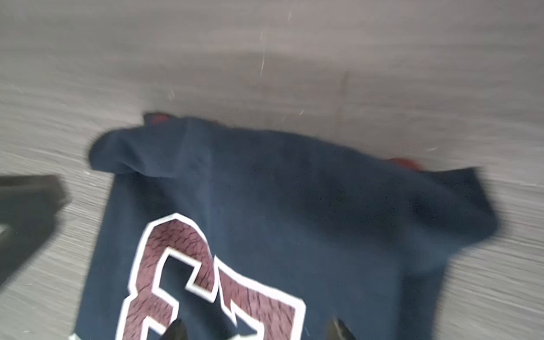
> Which object lies further away from the lens, the surface at 441,80 or the surface at 46,166?
The surface at 46,166.
> What depth would a depth sensor at the camera report for the surface at 389,146? Report lengths in m.
0.192 m.
> Relative to the surface at 208,237, how far back does the surface at 123,320 sit? Report lengths in m.
0.029 m.
